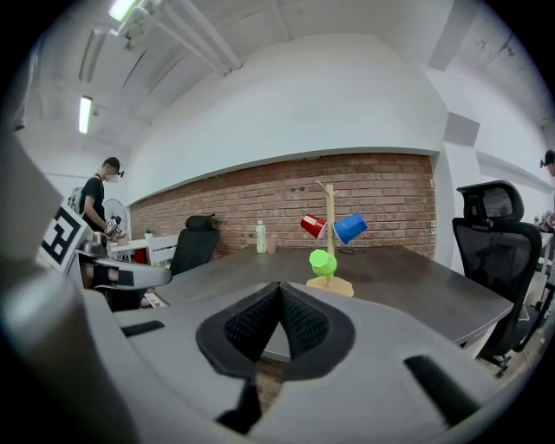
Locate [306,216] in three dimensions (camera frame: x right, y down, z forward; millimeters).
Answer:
(97, -5, 425)

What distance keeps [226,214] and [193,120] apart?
1282mm

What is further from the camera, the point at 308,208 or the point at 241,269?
the point at 308,208

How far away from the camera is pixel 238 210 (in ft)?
3.808

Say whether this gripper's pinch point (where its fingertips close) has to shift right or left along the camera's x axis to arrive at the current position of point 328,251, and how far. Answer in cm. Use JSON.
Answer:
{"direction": "right", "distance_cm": 16.4}

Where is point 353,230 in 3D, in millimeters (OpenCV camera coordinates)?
(200, 33, 314)

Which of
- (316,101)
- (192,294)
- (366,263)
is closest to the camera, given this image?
(192,294)

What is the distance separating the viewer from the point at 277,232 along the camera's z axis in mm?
1041

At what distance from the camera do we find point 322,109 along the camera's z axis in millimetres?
757

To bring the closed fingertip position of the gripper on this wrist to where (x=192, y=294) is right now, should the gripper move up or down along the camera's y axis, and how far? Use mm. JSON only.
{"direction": "down", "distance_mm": 210}

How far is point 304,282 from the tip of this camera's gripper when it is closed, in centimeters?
40.6

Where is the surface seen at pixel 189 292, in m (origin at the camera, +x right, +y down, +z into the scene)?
(-0.308, 0.263, 0.370)

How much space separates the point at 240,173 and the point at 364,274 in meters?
1.176

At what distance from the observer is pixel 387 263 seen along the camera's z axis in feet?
1.684

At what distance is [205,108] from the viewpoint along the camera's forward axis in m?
1.153

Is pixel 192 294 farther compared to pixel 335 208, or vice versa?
pixel 335 208

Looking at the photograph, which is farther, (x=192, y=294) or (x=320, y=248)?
(x=320, y=248)

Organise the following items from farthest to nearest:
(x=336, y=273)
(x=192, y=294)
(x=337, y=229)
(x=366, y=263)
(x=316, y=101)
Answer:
(x=316, y=101) > (x=366, y=263) > (x=336, y=273) > (x=192, y=294) > (x=337, y=229)

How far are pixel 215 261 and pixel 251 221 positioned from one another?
48.9 cm

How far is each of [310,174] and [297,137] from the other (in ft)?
0.949

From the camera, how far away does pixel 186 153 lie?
4.099 feet

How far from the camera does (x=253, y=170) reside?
1.104 metres

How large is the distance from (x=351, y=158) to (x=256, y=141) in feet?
2.414

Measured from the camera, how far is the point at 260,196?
1085mm

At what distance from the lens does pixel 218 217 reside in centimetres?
125.1

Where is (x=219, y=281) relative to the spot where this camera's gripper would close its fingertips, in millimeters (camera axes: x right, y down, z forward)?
(-224, 203, 362)

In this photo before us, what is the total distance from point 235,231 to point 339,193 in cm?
93.9
